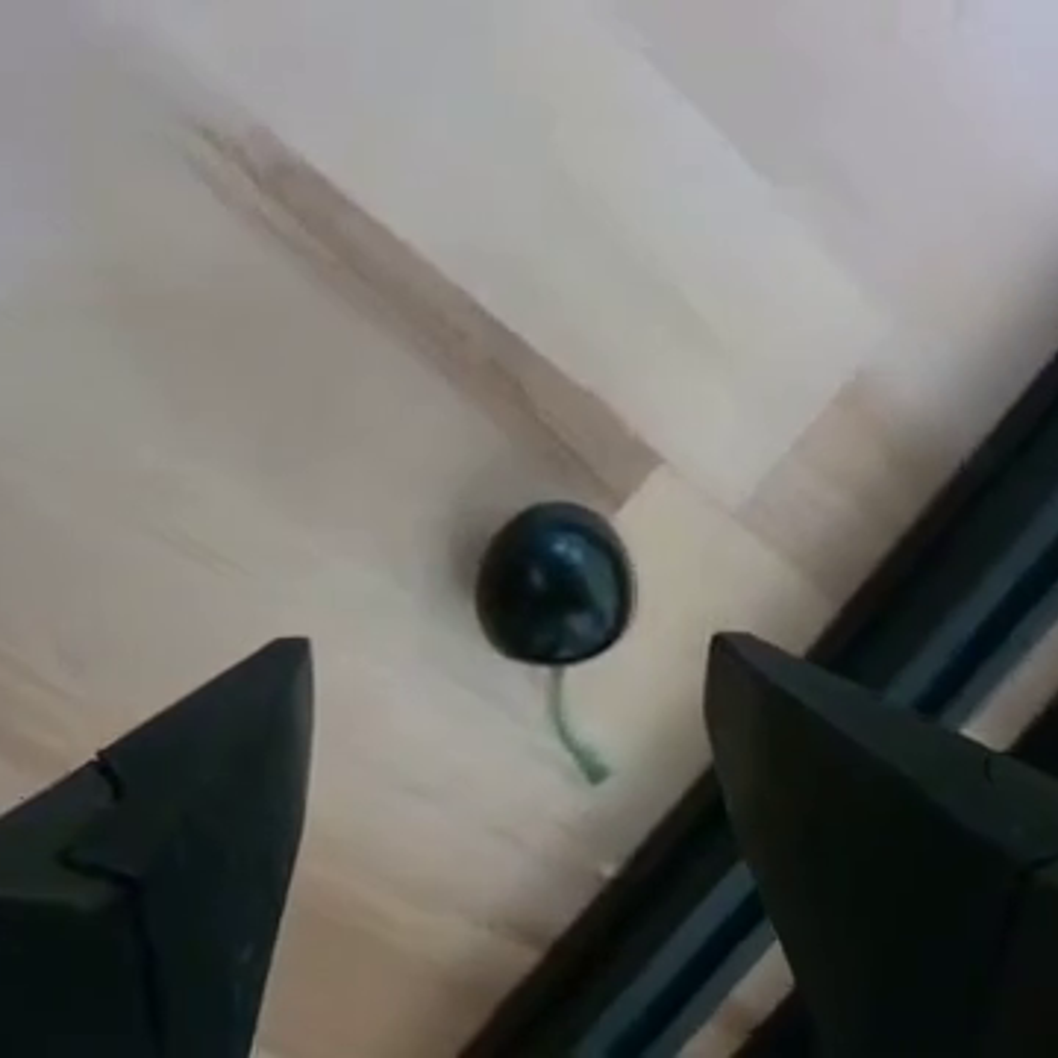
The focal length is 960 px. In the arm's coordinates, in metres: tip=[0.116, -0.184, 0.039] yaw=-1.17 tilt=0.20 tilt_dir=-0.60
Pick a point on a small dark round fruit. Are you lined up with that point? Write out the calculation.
Small dark round fruit: pixel (553, 568)
Where the gripper would land: (462, 573)
Gap right in the picture ≈ 0.012 m
Gap up in the picture ≈ 0.003 m
Picture right, in the arm's axes = (cos(yaw), sin(yaw)) = (cos(-1.17), sin(-1.17)) = (0.390, -0.921)
Picture up, in the arm's axes = (-sin(yaw), cos(yaw)) = (0.921, 0.390)
Move = gap right · picture right + gap up · picture up = 0.012 · (0.390, -0.921) + 0.003 · (0.921, 0.390) = (0.007, -0.010) m
Goal = tip + move = (0.116, -0.184) + (0.007, -0.010) = (0.123, -0.194) m
Distance to move = √(0.007² + (-0.010)²) = 0.012 m
Lined up (within 0.02 m)? 0.012 < 0.02, so yes
